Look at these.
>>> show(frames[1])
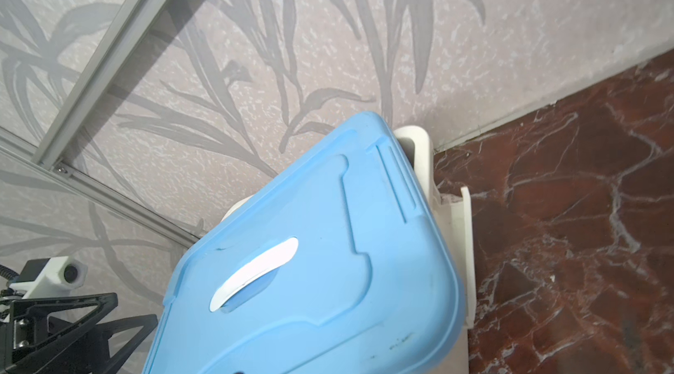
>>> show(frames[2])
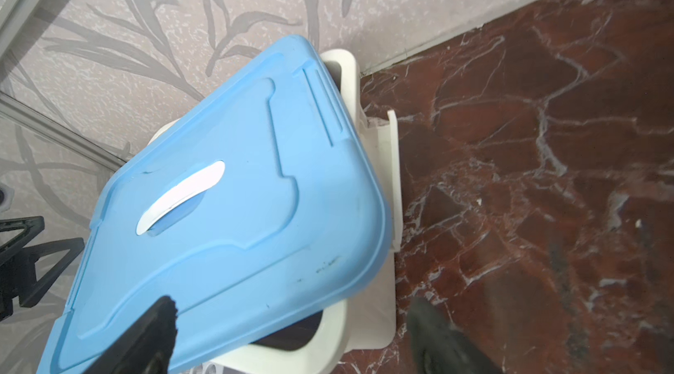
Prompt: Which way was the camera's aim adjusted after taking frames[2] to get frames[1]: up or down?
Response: up

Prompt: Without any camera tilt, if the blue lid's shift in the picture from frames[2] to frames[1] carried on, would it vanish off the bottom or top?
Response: bottom

